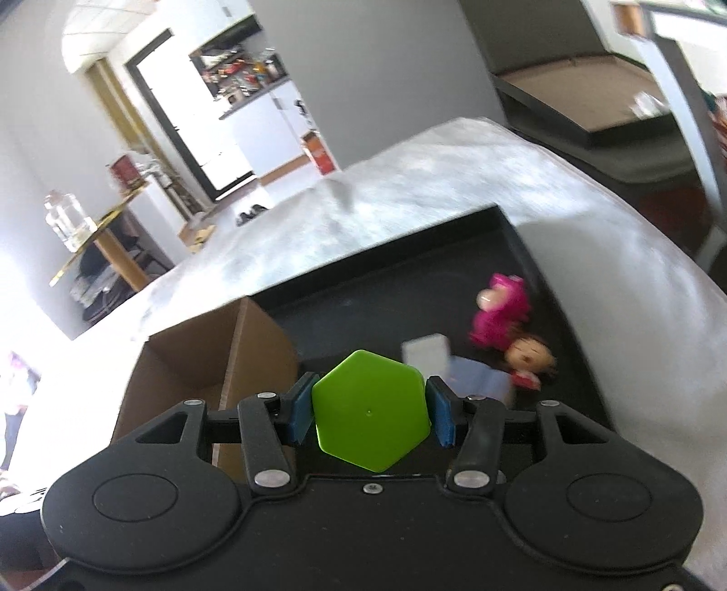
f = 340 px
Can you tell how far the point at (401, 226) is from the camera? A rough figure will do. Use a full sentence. Along the camera's viewing axis, the point at (401, 226) is 43 cm out.
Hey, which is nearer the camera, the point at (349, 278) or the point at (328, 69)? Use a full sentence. Out of the point at (349, 278) and the point at (328, 69), closest to the camera is the point at (349, 278).
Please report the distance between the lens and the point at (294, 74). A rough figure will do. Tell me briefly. The point at (294, 74) sits 119 cm from the camera.
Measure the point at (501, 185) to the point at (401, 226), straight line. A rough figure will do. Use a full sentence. The point at (501, 185) and the point at (401, 226) are 14 cm apart.
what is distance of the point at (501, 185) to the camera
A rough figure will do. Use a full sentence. In camera coordinates, the point at (501, 185) has a depth of 39 cm.
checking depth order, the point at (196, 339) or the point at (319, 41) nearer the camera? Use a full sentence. In this photo, of the point at (196, 339) and the point at (319, 41), the one closer to the camera is the point at (196, 339).
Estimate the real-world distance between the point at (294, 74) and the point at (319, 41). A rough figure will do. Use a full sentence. The segment joining the point at (294, 74) and the point at (319, 41) has a length of 19 cm.
